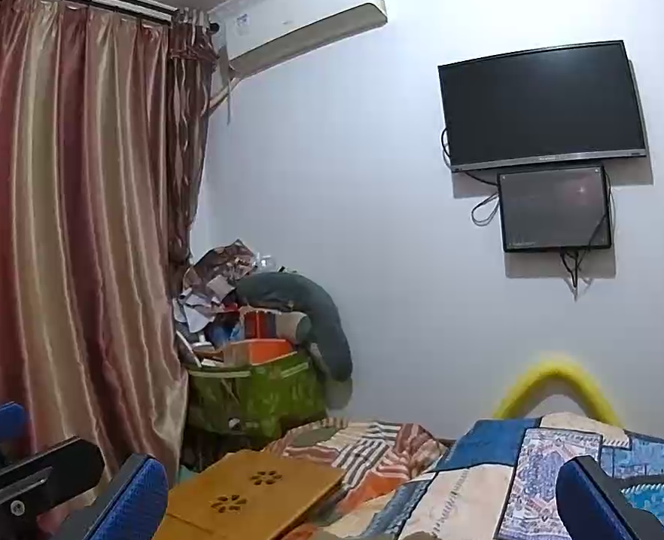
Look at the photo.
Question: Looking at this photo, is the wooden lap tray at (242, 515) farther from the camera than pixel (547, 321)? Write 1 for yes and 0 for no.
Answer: 0

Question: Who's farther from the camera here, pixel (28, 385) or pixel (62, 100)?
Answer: pixel (62, 100)

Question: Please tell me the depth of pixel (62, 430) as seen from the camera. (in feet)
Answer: 4.7 feet

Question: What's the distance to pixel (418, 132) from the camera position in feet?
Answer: 5.9 feet

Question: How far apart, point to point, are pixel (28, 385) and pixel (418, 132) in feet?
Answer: 5.8 feet

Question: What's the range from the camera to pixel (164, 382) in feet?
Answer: 6.1 feet

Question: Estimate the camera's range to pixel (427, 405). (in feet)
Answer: 6.0 feet

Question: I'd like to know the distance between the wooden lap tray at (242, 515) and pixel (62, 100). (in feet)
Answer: 6.0 feet

